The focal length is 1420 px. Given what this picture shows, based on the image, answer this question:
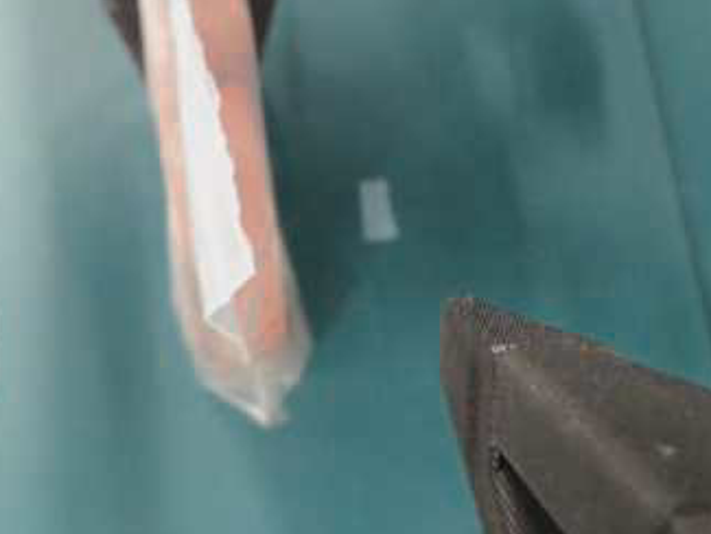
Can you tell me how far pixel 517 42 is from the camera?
1.413 ft

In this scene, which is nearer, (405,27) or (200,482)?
(200,482)

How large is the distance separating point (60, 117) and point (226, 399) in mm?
101

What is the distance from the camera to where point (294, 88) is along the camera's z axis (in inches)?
16.68

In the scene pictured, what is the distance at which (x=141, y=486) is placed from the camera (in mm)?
383

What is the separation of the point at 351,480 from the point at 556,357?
26.5cm

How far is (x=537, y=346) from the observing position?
0.13 m

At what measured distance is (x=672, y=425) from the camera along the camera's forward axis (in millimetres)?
108

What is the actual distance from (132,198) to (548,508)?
306 mm

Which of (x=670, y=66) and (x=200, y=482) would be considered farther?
(x=670, y=66)

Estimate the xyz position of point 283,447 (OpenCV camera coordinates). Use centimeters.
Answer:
(-2.0, 4.9, 38.9)

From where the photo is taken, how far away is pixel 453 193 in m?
0.41

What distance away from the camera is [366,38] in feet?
1.41

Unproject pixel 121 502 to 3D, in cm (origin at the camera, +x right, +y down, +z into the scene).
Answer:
(-6.3, 6.4, 38.2)

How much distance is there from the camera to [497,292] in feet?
1.33

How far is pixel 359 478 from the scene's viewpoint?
38.7 cm

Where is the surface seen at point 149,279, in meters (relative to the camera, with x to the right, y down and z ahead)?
(-0.059, 0.003, 0.403)

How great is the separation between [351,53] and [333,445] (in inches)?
4.69

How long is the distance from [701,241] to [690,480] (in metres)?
0.32

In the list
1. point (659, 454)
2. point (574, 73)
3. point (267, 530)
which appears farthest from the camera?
point (574, 73)

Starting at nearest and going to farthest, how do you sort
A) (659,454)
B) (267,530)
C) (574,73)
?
1. (659,454)
2. (267,530)
3. (574,73)

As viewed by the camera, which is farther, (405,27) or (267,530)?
(405,27)

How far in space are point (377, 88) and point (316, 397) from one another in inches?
3.76
